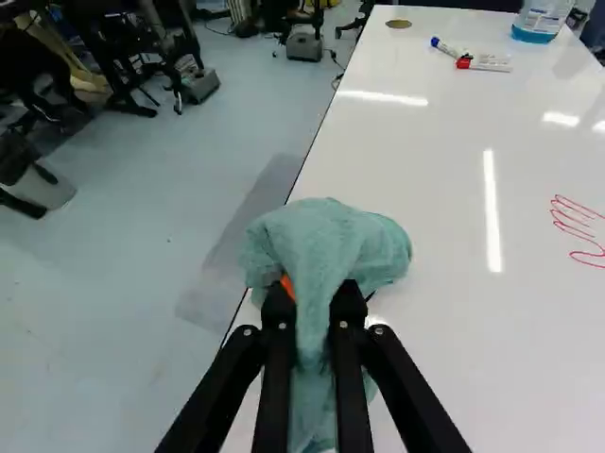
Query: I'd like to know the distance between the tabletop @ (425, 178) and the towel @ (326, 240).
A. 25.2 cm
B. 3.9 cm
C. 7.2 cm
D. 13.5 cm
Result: A
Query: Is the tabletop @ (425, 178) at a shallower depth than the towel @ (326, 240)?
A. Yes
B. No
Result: B
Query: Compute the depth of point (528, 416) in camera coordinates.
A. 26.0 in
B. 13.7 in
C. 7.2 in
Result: C
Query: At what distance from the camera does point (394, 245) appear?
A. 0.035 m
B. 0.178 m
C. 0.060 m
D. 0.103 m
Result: B
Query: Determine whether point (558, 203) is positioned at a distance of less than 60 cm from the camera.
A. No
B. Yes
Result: B
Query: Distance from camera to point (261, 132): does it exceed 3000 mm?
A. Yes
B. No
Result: B
